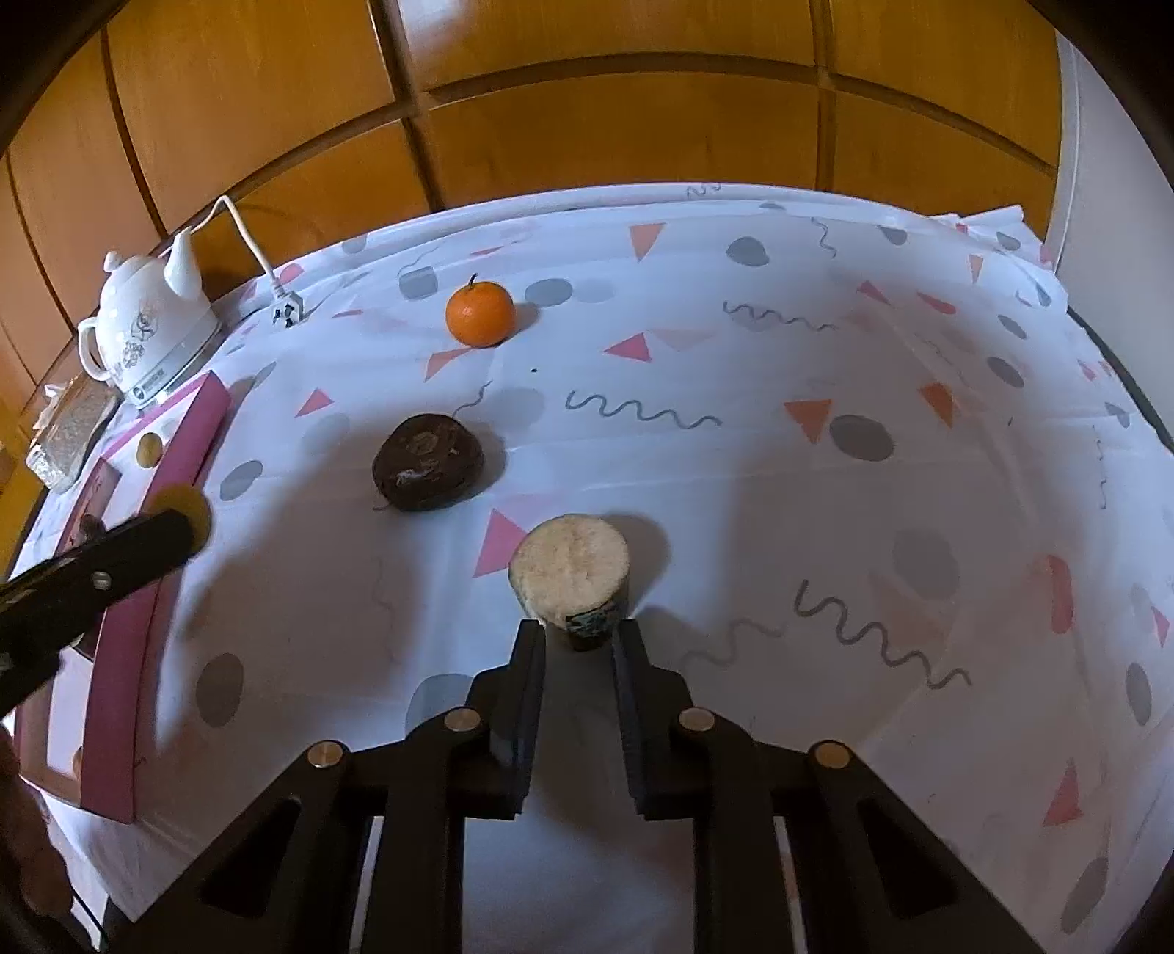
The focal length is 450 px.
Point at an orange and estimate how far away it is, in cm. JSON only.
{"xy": [479, 314], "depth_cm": 22.0}
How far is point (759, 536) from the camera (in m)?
0.144
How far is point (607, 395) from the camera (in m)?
0.199
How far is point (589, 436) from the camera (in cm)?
18.4
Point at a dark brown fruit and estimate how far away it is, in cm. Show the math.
Pixel: (428, 461)
Endpoints: (388, 503), (465, 426)
Apparent size = √((465 - 388)² + (503 - 426)²) = 109 px
Actual size ≈ 4.1 cm
Depth = focal length × actual size / apparent size = 450 × 4.1 / 109 = 16.9 cm
